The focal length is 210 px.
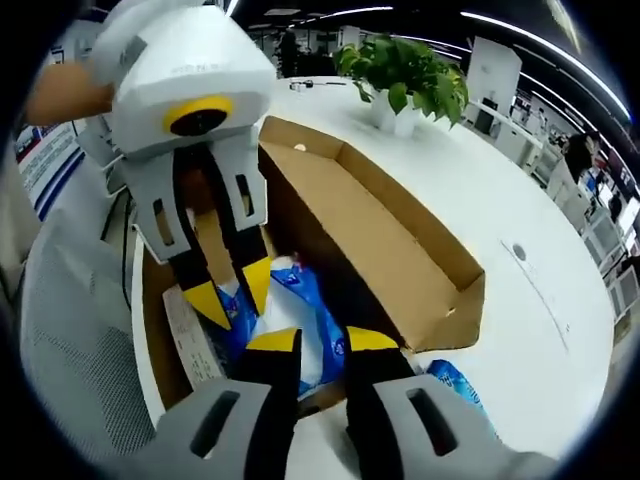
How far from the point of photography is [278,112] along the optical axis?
1.988ft

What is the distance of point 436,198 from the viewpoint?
33.4 centimetres

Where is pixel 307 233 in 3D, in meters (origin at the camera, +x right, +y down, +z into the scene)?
(-0.012, -0.002, 0.187)

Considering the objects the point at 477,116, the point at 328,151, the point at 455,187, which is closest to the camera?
the point at 328,151

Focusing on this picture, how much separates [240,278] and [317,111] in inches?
25.68

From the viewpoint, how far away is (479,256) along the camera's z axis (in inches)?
10.01

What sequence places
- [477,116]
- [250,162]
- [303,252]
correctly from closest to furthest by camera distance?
[250,162]
[303,252]
[477,116]

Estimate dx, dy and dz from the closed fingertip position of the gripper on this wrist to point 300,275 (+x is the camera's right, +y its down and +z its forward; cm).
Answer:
(-2.8, -2.3, 4.2)

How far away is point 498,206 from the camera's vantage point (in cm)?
34.0

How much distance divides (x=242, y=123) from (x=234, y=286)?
15.6cm

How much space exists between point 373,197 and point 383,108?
0.347 m

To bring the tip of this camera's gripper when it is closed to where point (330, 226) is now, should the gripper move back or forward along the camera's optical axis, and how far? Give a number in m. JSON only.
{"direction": "forward", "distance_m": 0.037}

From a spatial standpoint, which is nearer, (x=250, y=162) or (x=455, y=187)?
(x=250, y=162)

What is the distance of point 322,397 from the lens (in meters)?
0.097

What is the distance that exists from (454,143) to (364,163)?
468 mm

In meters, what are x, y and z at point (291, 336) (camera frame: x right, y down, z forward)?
(-0.015, 0.050, 0.095)

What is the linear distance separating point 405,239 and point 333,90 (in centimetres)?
99.0

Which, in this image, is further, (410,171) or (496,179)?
(496,179)

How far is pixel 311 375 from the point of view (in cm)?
11.9

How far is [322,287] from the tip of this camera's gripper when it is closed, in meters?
0.045

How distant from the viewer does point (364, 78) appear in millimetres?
404

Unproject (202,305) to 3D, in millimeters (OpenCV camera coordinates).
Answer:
(-76, 45, 115)

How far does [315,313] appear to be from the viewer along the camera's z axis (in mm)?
148

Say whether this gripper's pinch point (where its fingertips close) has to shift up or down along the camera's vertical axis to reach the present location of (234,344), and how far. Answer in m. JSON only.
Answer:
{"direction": "down", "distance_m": 0.023}

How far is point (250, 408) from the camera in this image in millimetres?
45

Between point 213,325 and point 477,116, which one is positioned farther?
point 477,116

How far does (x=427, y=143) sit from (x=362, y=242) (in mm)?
496
